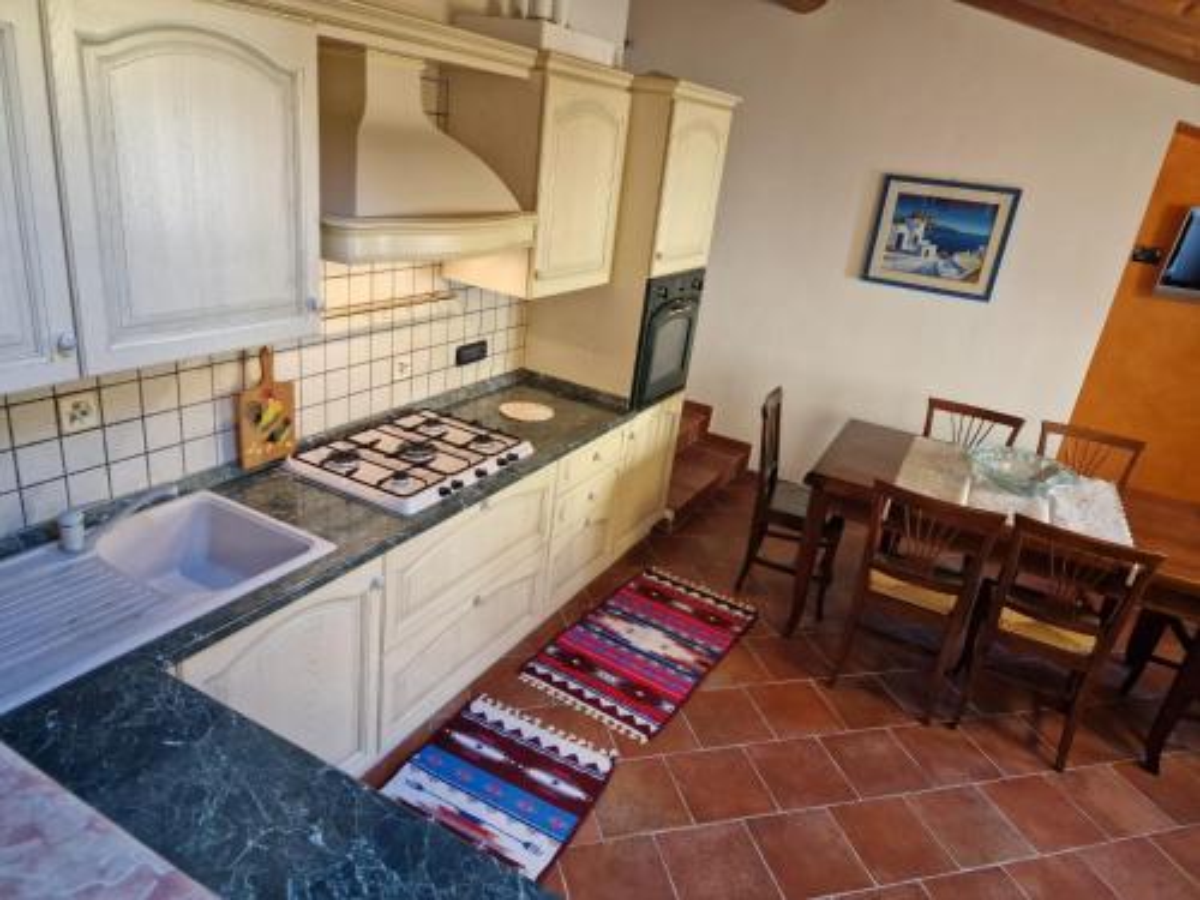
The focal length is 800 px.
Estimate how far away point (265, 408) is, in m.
2.29
